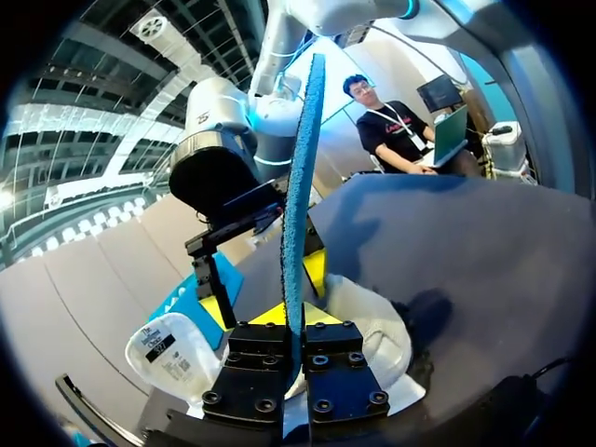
Please tell me the depth of the spot at 142,265 as seen from the camera. Measure in cm. Answer in a sentence. Answer: The camera is 183.7 centimetres from the spot at 142,265.
Tell me if the shoe located at 372,326 is farther away than the insole located at 303,186. Return a boolean. Answer: true
Distance to the spot at 155,253 exceeds distance to the spot at 445,195 by how much? Measure in cm. Tell me briefly. Answer: About 173.7 centimetres further away.
